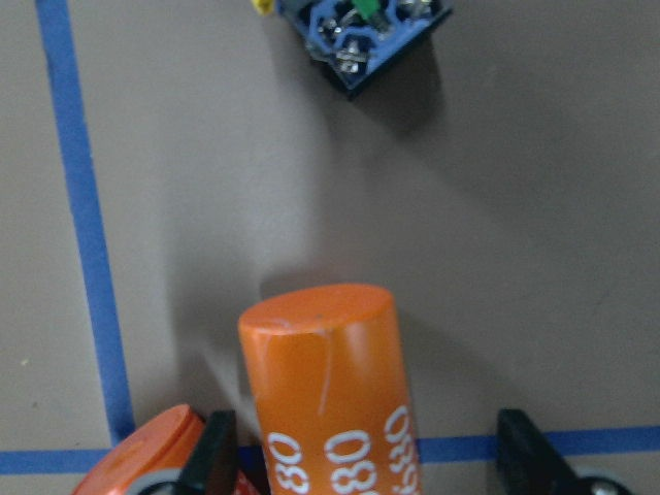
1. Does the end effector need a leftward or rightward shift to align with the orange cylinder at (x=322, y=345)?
Left.
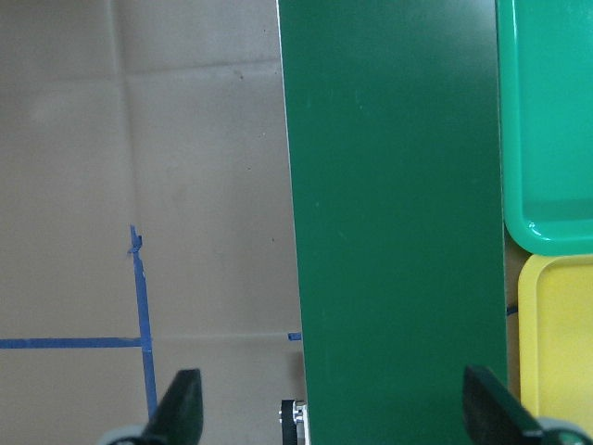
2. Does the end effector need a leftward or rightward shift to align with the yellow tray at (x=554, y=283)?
Right.
